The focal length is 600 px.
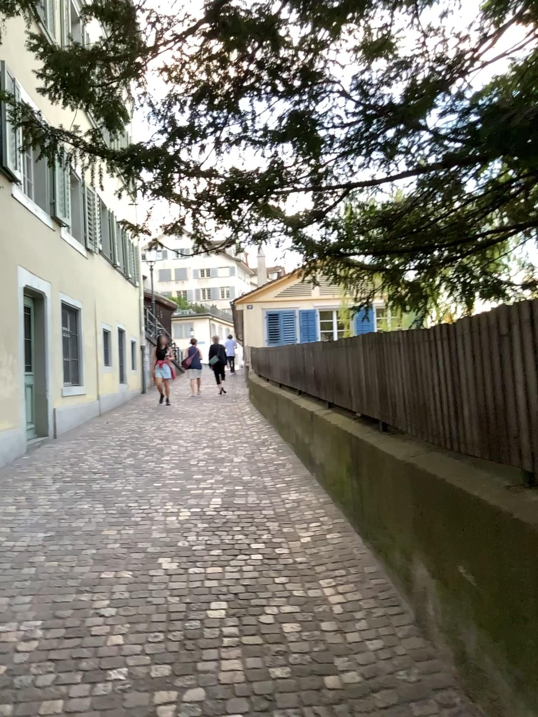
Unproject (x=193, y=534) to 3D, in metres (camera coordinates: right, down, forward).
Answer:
(-0.54, 1.33, 4.29)

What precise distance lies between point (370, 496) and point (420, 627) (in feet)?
3.40

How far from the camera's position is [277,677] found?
8.22ft

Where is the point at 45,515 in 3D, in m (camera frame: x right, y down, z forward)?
(-1.75, 1.29, 4.68)

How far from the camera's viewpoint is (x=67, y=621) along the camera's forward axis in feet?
9.82

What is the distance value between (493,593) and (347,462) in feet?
7.73

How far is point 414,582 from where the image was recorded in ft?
9.45

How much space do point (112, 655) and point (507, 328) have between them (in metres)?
2.20

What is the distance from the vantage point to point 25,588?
3.40m

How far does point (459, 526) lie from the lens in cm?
231

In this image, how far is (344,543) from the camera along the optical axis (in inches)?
157

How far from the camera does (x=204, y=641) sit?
111 inches

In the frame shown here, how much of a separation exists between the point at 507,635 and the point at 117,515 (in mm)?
3448

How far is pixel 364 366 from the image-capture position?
422cm

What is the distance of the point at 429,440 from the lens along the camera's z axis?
3.04m

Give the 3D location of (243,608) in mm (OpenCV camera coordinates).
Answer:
(-127, 1365, 3166)

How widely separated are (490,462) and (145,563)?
7.76ft
